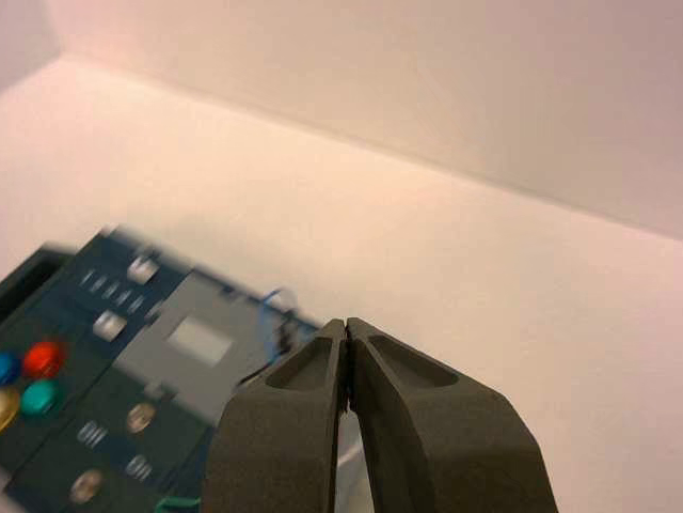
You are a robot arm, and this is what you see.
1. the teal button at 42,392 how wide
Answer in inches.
1.0 in
